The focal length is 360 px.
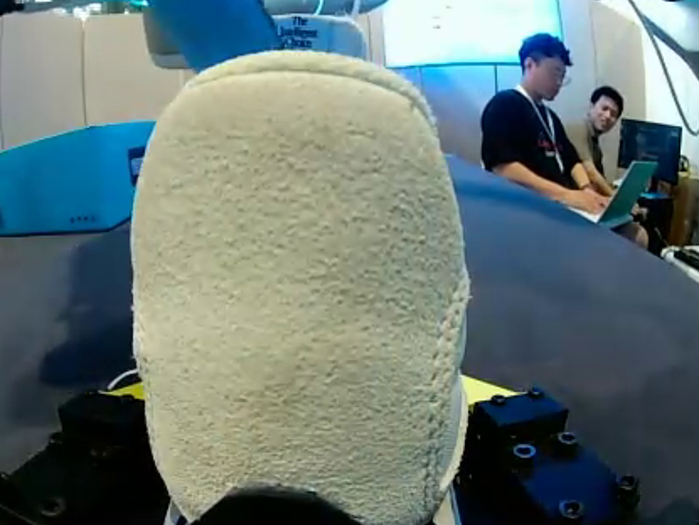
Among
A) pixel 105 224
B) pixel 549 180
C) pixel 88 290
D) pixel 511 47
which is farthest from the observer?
pixel 511 47

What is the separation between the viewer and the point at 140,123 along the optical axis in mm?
446

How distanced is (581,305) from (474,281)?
0.086 metres

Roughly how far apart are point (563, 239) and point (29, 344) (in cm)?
48.2

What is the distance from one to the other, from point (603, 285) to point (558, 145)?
4.155ft

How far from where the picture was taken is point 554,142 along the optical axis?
3.906 ft

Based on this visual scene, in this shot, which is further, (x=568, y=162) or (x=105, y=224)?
(x=568, y=162)

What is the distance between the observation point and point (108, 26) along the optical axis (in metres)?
1.698

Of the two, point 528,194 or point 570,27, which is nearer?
point 528,194

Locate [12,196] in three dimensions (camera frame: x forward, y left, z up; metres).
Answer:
(0.352, 0.509, 0.092)

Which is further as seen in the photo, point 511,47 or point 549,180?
point 511,47

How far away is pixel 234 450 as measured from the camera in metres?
0.047

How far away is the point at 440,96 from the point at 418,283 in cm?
224.1

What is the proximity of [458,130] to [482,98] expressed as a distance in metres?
0.257

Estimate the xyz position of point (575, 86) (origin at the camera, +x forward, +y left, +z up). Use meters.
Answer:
(1.806, -1.538, 1.117)

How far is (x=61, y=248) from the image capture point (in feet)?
1.081

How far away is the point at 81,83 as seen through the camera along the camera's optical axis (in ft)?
5.624

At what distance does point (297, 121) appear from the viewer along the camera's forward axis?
0.152 feet

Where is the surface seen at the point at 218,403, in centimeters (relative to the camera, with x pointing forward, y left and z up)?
(4.7, 1.9, -2.1)

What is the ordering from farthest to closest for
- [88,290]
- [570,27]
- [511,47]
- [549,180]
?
[570,27]
[511,47]
[549,180]
[88,290]

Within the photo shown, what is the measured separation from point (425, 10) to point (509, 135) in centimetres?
103.7

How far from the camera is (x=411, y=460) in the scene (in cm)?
5.1

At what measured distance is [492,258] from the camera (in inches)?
11.65
